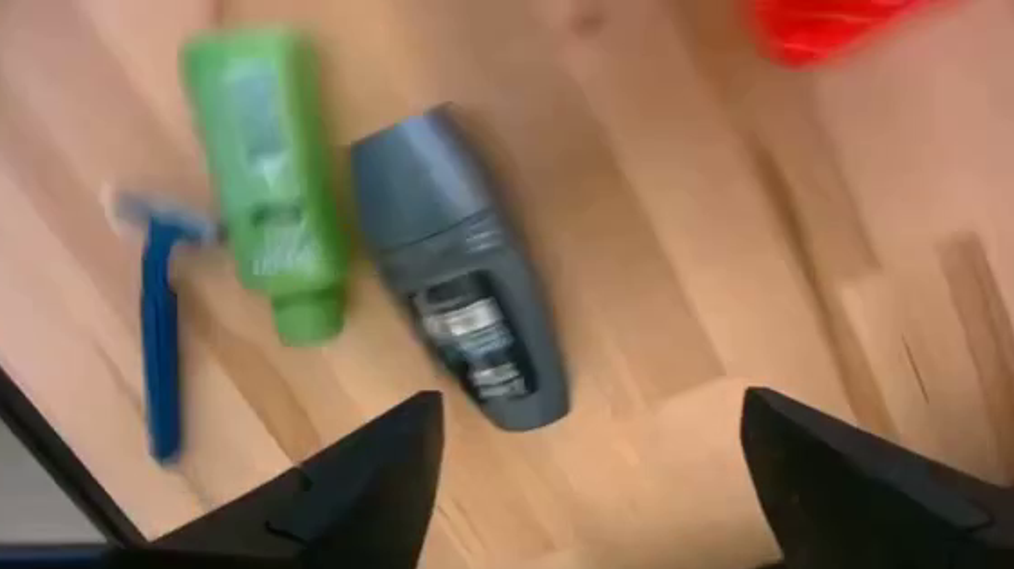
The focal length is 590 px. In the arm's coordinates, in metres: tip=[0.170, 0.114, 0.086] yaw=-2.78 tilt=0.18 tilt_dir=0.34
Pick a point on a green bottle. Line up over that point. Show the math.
Green bottle: at (250, 65)
Where the gripper would land: (634, 279)
Error right in the image ≈ -0.112 m
Error up in the image ≈ 0.066 m
Image right, in the arm's axes = (cos(yaw), sin(yaw)) = (cos(-2.78), sin(-2.78)) = (-0.935, -0.354)
Image up, in the arm's axes = (-sin(yaw), cos(yaw)) = (0.354, -0.935)
Move = error right × image right + error up × image up = -0.112 × (-0.935, -0.354) + 0.066 × (0.354, -0.935) = (0.128, -0.022) m
Goal = tip + move = (0.170, 0.114) + (0.128, -0.022) = (0.298, 0.092) m
Distance to move = √(0.128² + (-0.022)²) = 0.130 m
Lined up to begin with (within 0.02 m)? 0.130 ≥ 0.02, so no
